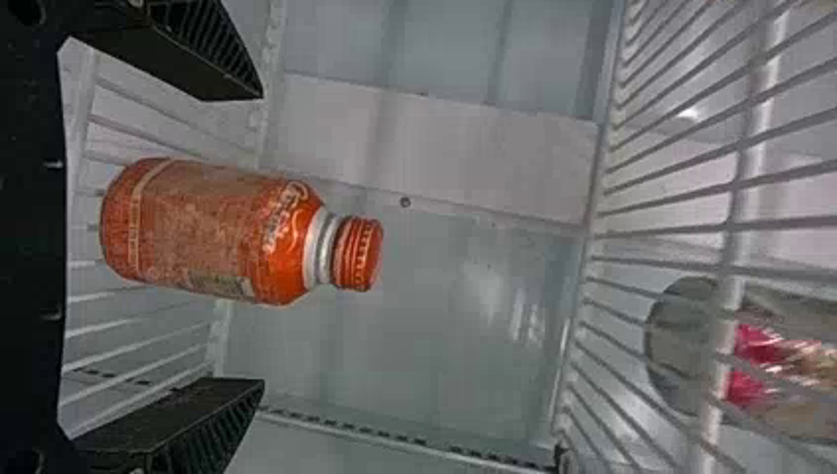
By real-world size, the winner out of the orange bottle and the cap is the orange bottle.
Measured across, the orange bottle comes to 59 mm.
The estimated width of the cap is 21 mm.
